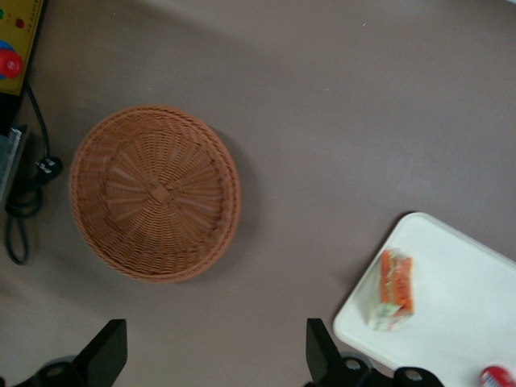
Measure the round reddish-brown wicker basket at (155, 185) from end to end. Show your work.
Actual span ~ 29.0 cm
Opposite edges: (155, 106), (155, 281)
Apparent span = 281 - 106 = 175 px
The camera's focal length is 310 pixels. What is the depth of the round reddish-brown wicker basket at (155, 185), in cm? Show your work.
Depth = focal length * actual span / apparent span = 310 * 29.0 / 175 = 51.4 cm
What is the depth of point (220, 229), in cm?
53.1
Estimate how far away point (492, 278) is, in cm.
51.9
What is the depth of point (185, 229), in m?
0.55
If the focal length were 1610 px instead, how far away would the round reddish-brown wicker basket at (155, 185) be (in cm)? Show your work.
Depth = focal length * actual span / apparent span = 1610 * 29.0 / 175 = 266.8 cm
